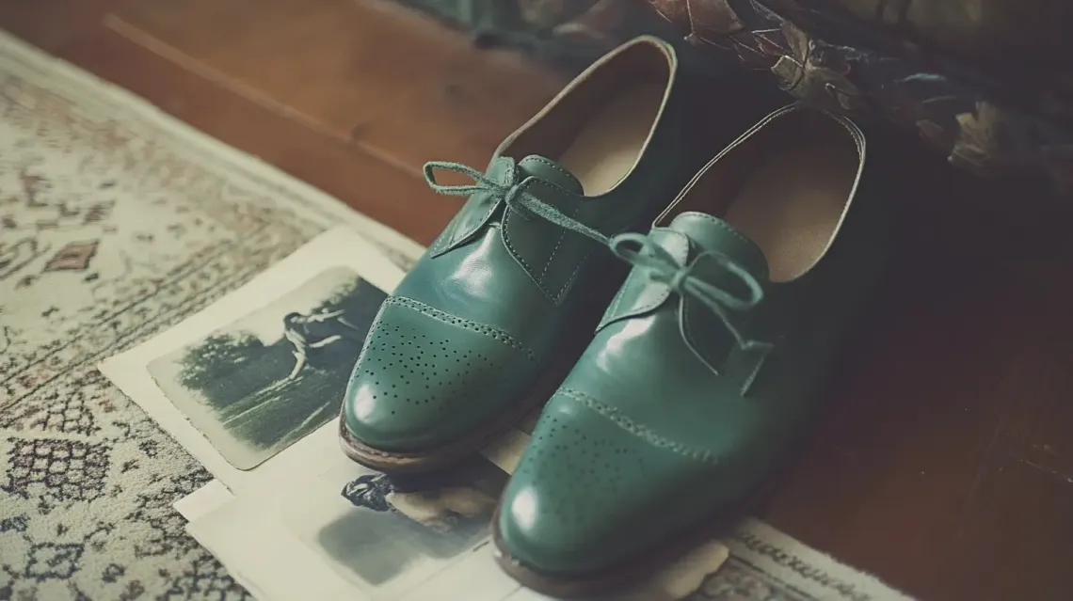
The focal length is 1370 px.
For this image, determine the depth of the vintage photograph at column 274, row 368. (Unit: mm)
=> Depth: 691 mm.
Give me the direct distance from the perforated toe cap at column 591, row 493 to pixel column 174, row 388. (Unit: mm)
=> Straight line: 237 mm.
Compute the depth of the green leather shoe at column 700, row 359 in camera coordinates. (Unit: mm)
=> Approximately 587 mm.
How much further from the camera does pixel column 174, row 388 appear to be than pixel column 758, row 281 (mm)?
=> Depth difference is 97 mm.
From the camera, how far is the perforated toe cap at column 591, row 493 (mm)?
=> I'd estimate 564 mm.
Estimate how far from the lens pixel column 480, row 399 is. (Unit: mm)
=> Looks like 613 mm.
